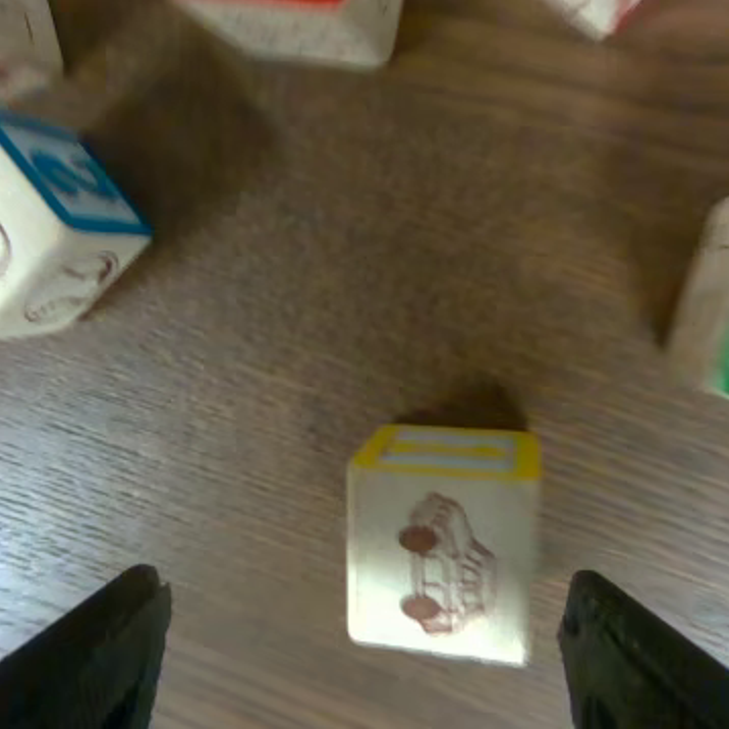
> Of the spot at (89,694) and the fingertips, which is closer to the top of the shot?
The fingertips
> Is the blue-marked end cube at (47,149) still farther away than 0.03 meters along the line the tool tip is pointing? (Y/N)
Y
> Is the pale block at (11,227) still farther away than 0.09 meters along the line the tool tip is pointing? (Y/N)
N
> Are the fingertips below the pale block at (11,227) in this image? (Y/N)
Y
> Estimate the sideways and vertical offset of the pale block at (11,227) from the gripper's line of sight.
Left 0.061 meters and up 0.045 meters
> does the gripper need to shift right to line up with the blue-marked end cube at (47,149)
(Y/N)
N
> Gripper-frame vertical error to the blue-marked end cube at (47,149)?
Up 0.056 meters
